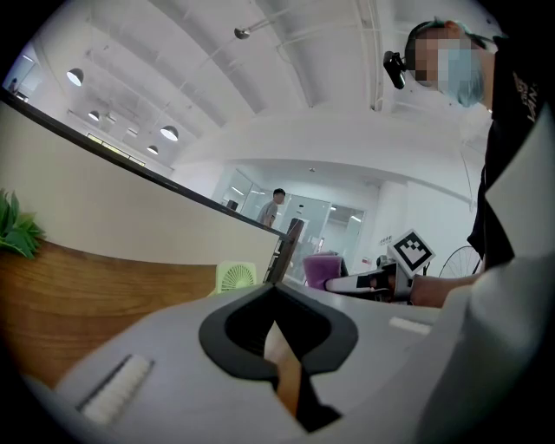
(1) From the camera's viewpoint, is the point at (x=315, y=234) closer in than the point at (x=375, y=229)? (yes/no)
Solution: No.
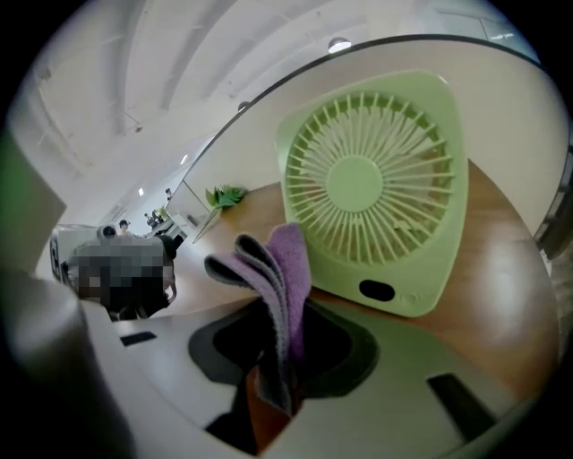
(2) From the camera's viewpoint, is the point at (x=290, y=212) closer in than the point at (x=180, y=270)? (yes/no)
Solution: Yes.
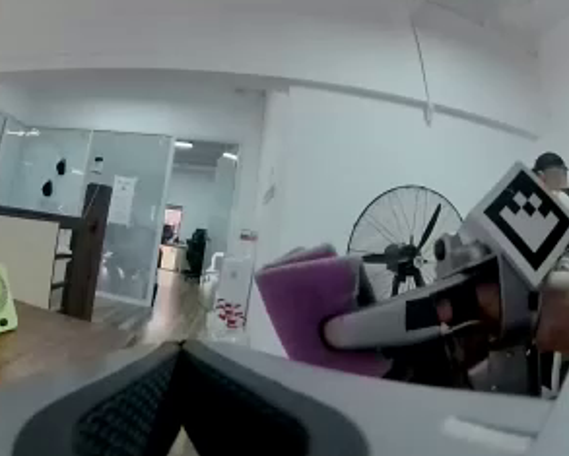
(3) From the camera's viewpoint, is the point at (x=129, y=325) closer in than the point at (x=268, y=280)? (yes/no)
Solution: No.
